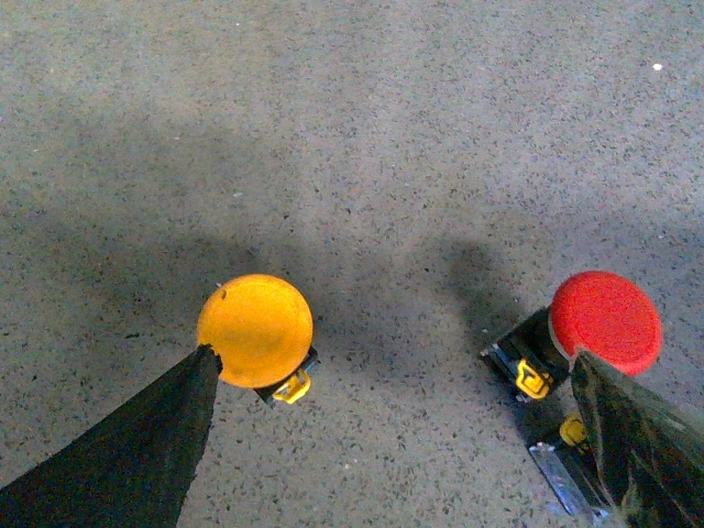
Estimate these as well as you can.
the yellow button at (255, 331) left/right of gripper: left
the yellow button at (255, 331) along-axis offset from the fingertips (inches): 1.2
